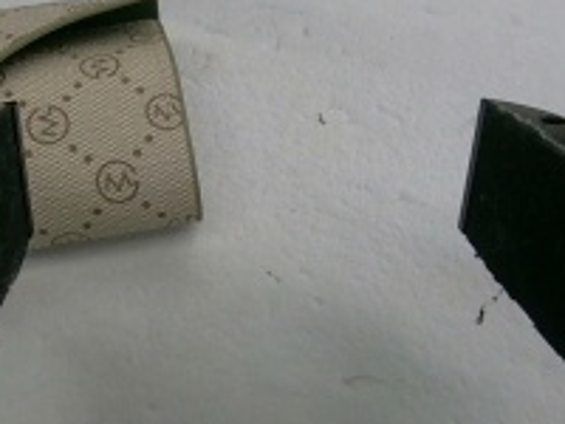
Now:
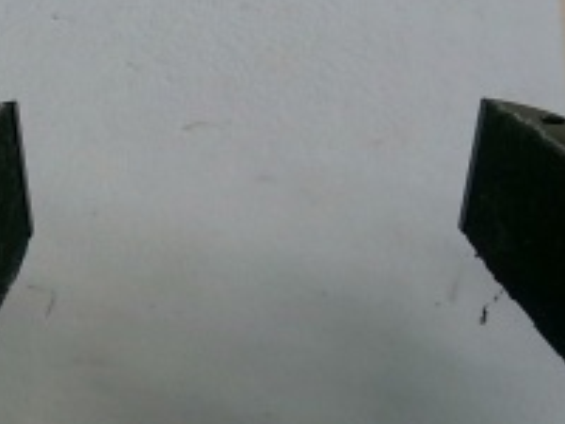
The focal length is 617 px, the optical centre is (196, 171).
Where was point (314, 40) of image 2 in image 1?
hidden
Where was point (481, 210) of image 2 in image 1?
on the gripper
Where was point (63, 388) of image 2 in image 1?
out of view
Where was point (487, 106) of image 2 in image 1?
on the gripper
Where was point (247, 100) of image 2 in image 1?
[416, 345]
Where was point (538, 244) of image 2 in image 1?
on the gripper
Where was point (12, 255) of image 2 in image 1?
on the gripper
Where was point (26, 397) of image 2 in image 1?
out of view
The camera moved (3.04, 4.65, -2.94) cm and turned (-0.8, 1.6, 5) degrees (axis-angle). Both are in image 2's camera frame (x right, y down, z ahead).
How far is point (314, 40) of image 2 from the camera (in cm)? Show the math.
In image 1: hidden, so can't triangulate
Estimated depth ~ 16.3 cm
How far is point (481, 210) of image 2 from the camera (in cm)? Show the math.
In image 1: it moves with the camera, so can't triangulate
Estimated depth ~ 9.7 cm
